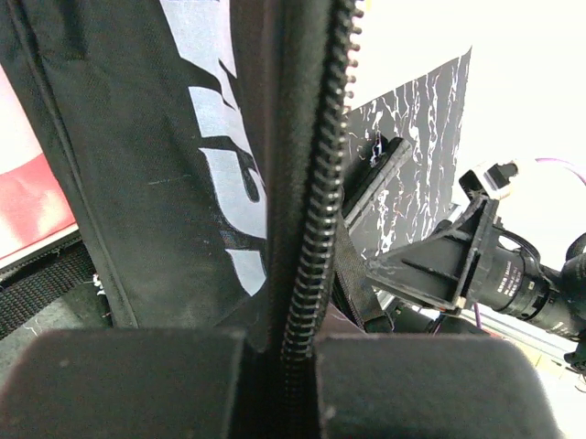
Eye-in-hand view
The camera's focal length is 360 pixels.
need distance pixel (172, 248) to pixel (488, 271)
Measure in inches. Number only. 9.9
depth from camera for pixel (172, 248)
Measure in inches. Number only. 9.2
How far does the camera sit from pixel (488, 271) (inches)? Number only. 11.7
